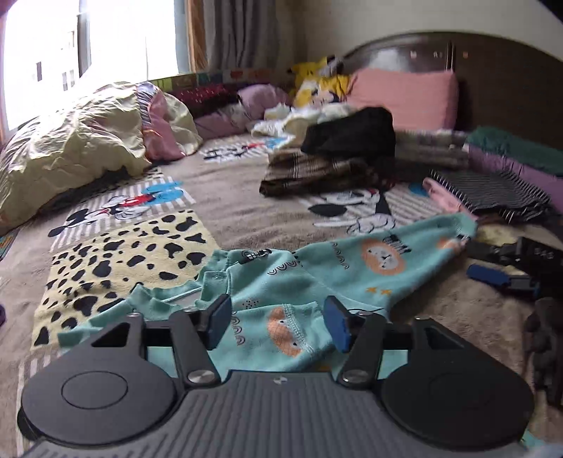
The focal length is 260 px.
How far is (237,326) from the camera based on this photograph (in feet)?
0.75

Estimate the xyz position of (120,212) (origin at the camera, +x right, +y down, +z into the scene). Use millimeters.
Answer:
(-342, -56, 494)

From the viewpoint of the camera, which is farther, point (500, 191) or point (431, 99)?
point (431, 99)

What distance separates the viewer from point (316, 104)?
1.21 m

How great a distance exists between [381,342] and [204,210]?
0.44 metres

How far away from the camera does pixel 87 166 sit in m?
0.66

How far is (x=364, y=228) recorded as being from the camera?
1.260 feet

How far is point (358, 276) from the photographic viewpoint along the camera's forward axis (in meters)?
0.28

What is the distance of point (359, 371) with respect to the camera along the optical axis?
62 mm

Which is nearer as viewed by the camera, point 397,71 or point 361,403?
point 361,403

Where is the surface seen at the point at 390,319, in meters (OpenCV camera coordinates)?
(0.106, 0.077, 0.226)

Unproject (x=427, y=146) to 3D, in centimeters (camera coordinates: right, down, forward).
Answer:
(35.5, -21.9, 52.9)

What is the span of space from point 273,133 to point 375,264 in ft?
3.14

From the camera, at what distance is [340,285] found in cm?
26.2

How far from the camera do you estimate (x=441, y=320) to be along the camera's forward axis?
0.21 metres

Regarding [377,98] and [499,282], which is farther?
[377,98]

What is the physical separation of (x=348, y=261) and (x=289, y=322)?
0.360 ft

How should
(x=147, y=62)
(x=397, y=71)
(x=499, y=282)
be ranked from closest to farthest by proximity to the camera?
(x=499, y=282), (x=397, y=71), (x=147, y=62)

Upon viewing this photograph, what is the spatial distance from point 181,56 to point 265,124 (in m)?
0.86

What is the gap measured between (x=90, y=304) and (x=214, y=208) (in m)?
0.28

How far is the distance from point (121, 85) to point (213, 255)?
1.27 metres

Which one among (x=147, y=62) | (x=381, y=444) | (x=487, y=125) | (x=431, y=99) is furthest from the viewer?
(x=147, y=62)

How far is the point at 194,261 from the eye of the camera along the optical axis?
334 millimetres
